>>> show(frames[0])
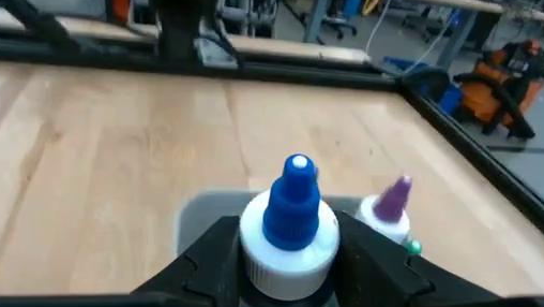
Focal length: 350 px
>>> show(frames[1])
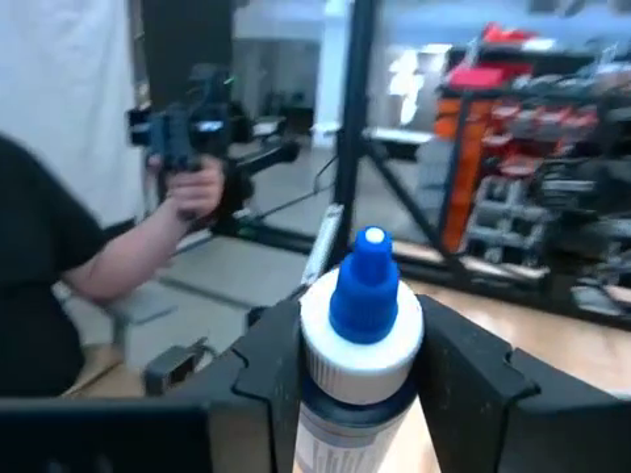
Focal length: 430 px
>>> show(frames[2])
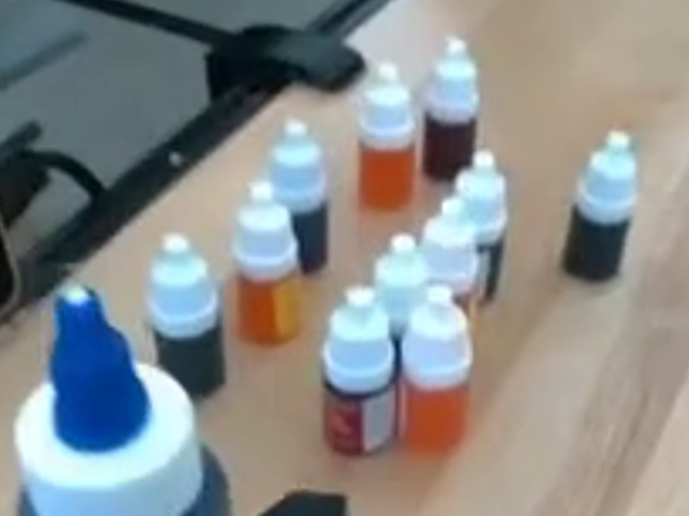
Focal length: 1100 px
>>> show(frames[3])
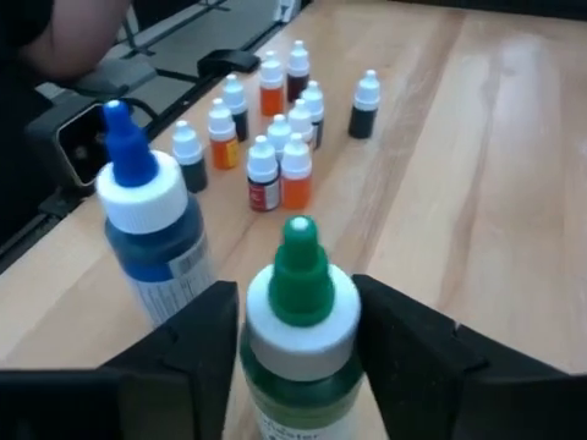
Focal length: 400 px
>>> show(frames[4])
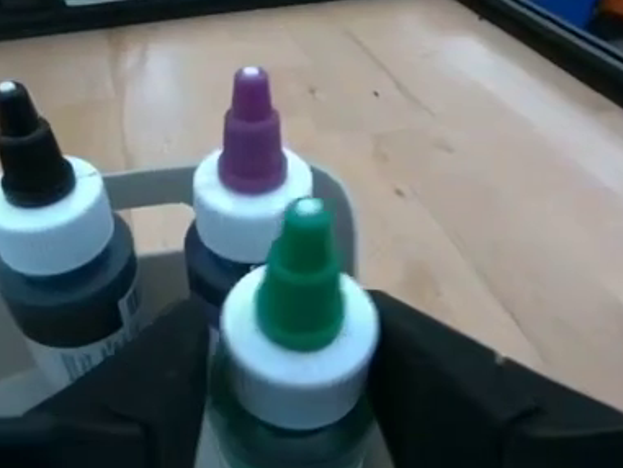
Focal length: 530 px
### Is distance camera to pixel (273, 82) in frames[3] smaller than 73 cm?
Yes

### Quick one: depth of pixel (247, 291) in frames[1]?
Approx. 241.3 cm

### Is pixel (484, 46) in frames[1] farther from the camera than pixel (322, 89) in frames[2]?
Yes

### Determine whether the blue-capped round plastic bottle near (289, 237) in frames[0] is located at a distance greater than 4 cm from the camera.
Yes

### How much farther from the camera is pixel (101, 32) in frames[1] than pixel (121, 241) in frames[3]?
211.0 cm

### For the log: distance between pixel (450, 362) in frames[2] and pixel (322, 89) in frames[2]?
Approx. 19.2 cm

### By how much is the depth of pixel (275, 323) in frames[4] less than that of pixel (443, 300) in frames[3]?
12.1 cm

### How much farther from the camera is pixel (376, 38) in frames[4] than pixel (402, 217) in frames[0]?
22.7 cm

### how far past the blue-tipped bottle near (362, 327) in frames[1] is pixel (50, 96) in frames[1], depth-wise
Approx. 195.7 cm

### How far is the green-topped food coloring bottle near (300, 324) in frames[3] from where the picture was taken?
Approx. 8.5 cm

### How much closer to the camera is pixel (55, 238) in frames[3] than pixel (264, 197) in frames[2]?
7.5 cm

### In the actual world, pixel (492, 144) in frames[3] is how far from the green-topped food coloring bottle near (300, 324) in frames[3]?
Approx. 26.8 cm

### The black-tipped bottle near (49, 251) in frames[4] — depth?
Approx. 10.8 cm

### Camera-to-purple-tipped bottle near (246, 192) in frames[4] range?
Approx. 11.3 cm

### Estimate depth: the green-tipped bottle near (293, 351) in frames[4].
Approx. 8.7 cm

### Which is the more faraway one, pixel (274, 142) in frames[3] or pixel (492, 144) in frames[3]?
Pixel (492, 144) in frames[3]

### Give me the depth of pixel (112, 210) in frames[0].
Approx. 27.1 cm

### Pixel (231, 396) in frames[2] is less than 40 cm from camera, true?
Yes

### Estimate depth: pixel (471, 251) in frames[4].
Approx. 25.1 cm

